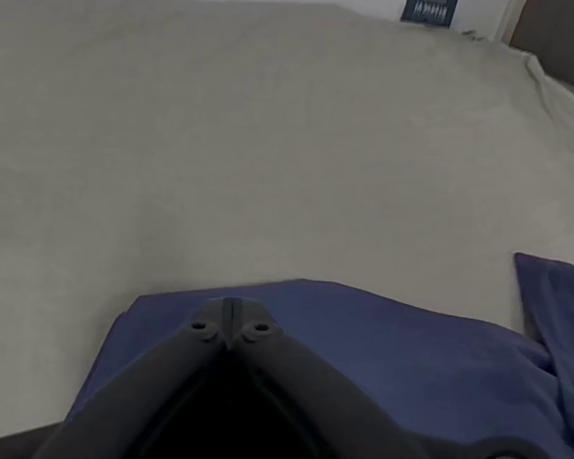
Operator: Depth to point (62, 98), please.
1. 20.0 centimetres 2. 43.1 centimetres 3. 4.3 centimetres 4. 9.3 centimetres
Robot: 2
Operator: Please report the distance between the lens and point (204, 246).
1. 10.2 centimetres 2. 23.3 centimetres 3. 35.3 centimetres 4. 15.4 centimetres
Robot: 3
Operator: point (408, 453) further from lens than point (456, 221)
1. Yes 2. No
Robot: 2
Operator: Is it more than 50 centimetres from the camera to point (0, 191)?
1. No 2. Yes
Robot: 1
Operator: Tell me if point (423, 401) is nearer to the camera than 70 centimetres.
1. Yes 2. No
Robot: 1
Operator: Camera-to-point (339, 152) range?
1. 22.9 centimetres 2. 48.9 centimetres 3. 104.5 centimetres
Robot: 2
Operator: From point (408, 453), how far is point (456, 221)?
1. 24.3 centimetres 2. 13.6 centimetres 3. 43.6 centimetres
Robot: 3
